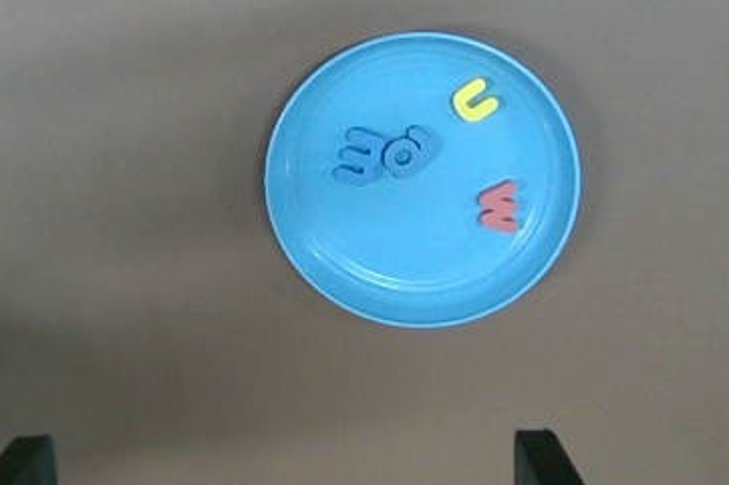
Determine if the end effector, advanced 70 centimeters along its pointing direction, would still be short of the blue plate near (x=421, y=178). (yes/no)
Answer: no
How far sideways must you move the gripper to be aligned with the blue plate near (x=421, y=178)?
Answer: 0.069 meters to the right
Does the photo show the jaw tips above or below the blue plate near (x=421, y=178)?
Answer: below
